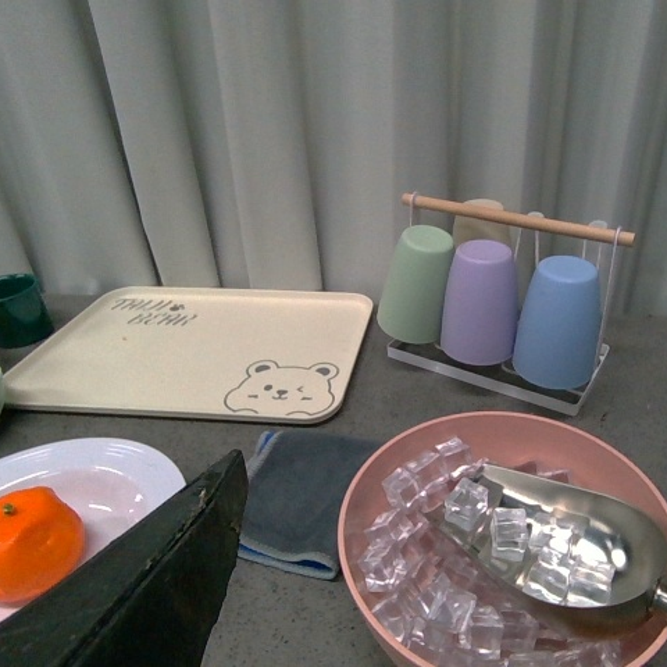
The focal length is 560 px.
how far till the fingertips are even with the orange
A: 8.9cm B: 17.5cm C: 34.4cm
B
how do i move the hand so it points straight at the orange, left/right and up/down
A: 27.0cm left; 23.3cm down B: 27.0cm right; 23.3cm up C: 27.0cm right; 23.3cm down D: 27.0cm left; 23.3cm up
A
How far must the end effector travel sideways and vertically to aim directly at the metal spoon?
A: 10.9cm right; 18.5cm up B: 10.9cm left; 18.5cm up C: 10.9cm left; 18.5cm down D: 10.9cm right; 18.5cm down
D
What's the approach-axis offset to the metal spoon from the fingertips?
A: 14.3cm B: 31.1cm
A
